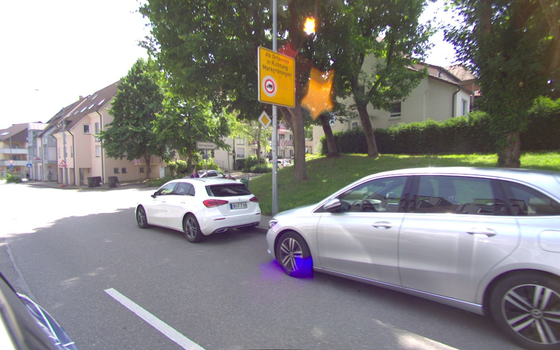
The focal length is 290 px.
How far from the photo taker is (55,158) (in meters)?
48.6

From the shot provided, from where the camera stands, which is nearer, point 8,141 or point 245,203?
point 245,203

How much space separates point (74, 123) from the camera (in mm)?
37309

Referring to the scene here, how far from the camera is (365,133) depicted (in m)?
20.6

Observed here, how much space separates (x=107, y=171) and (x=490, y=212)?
38899 millimetres

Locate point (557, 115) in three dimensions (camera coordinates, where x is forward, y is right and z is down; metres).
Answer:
(12.80, 12.38, -2.50)

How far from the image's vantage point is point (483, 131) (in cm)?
1492

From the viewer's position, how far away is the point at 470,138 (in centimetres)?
1537

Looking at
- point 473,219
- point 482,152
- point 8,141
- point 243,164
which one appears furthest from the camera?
point 8,141

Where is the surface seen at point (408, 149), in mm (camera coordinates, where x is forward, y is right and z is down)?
(18186, 8317, -1470)

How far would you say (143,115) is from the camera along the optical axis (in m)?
32.5

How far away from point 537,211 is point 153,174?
4085 cm

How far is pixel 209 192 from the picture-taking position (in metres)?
6.60

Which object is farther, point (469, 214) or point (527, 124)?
point (527, 124)

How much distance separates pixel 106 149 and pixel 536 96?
33.3m

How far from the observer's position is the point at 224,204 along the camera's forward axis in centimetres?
633

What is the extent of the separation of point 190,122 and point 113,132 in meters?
8.00

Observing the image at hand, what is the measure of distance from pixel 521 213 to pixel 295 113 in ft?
36.3

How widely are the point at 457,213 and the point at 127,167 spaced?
3929cm

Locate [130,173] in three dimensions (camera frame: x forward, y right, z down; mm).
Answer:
(36620, -18310, 11)

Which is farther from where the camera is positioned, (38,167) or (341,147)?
(38,167)

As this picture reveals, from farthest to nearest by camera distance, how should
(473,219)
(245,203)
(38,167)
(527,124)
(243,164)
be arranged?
(38,167), (243,164), (527,124), (245,203), (473,219)

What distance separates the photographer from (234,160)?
143 feet
